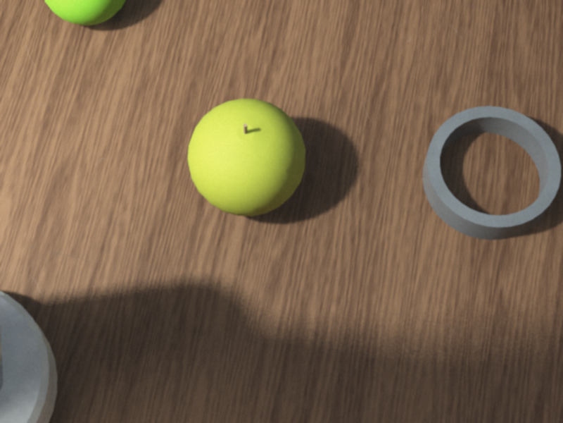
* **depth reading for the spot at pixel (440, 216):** 72.1cm.
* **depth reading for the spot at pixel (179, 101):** 75.7cm.
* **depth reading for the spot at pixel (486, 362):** 68.3cm.
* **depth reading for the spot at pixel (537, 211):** 69.9cm.
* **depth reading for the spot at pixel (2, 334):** 65.1cm.
